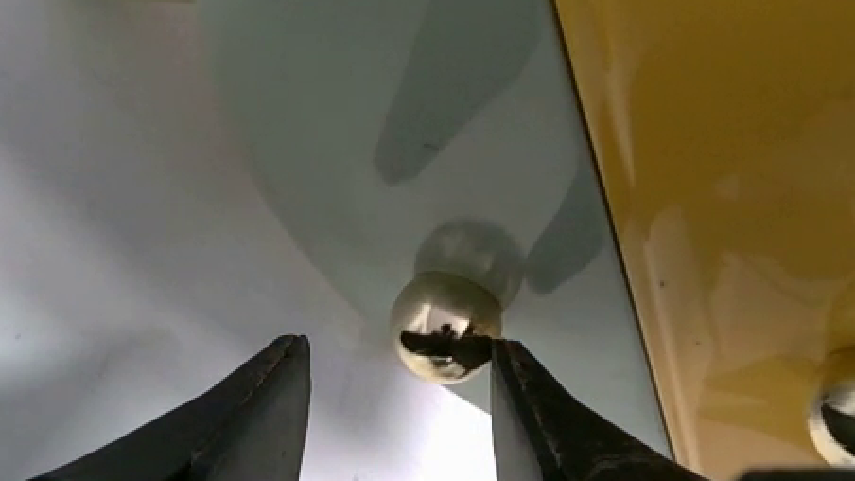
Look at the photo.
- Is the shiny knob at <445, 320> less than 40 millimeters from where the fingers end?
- yes
